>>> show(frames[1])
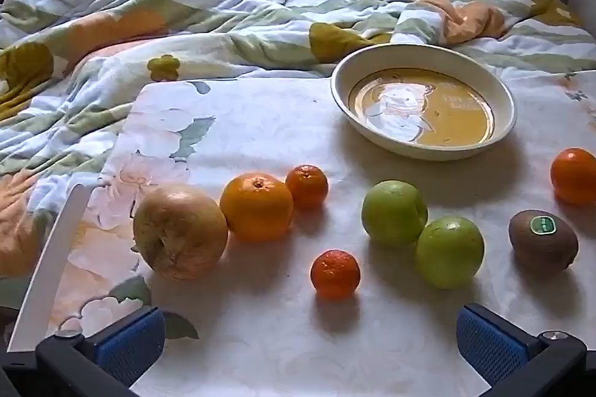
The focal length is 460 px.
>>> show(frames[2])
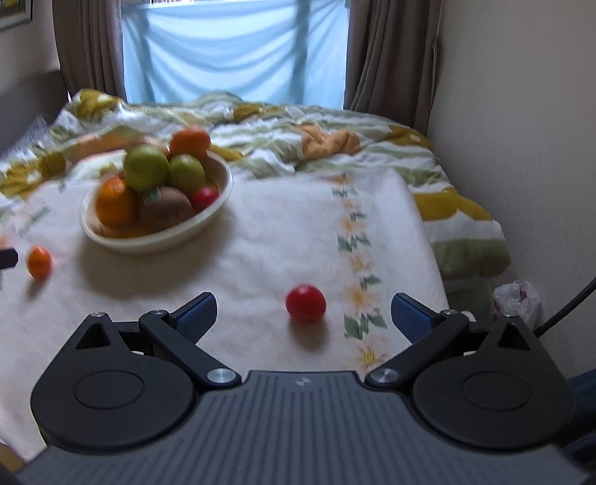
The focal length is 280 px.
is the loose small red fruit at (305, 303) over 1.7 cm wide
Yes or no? yes
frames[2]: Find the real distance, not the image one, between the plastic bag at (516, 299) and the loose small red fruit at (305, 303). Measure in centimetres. 63.9 cm
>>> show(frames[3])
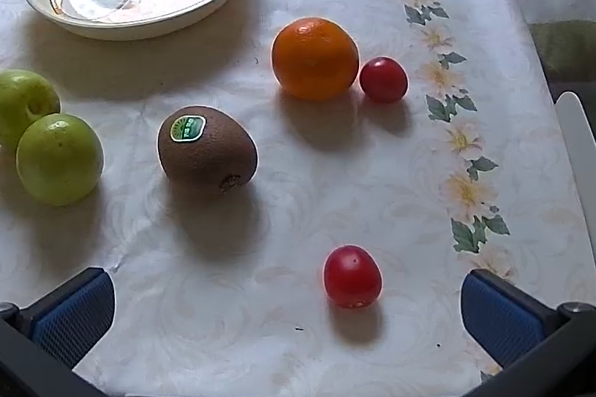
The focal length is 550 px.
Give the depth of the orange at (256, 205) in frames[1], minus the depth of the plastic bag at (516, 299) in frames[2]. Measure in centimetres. -19.3 cm
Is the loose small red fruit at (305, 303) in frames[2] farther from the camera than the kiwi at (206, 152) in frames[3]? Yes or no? no
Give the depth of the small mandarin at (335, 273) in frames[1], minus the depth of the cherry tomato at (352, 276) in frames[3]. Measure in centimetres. 4.1 cm
